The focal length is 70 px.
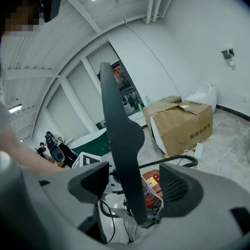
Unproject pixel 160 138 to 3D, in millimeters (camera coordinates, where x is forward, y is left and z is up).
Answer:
(723, -376, -145)

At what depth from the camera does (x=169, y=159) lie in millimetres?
800

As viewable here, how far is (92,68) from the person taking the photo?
1.639 m

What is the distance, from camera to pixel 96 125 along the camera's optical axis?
2.325 meters

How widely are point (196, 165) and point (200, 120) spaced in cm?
51.0

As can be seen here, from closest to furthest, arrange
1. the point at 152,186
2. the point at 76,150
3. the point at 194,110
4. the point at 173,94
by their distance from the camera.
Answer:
the point at 152,186 → the point at 194,110 → the point at 173,94 → the point at 76,150

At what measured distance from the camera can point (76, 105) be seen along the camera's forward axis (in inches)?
77.66

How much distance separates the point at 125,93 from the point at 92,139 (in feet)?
4.912

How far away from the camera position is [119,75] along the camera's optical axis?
1.743m

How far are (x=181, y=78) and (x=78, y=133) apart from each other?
11.465ft

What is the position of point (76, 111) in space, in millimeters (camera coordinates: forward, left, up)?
(2051, 1486, 391)

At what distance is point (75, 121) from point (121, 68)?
2140 mm

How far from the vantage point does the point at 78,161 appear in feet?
0.513

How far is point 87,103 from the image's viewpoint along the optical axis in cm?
204.5

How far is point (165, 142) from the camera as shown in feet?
2.365

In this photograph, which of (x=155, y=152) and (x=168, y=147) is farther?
(x=155, y=152)

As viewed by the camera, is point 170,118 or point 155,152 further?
point 155,152
